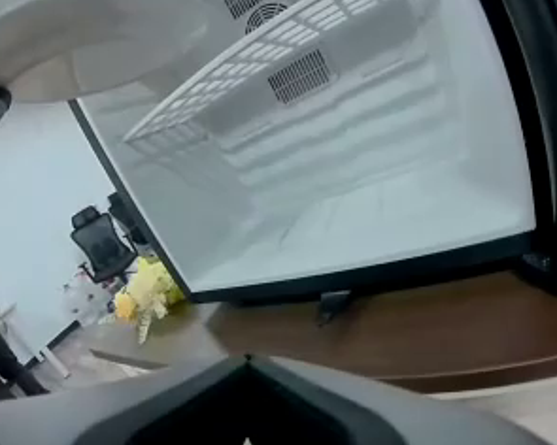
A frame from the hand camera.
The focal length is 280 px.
the surface at (320, 148) depth (from camera): 429mm
viewer distance to the surface at (165, 6): 128mm
measured depth of the surface at (225, 161): 488mm
the surface at (259, 257) or the surface at (29, 338) farther away: the surface at (29, 338)
depth at the surface at (42, 2): 77mm
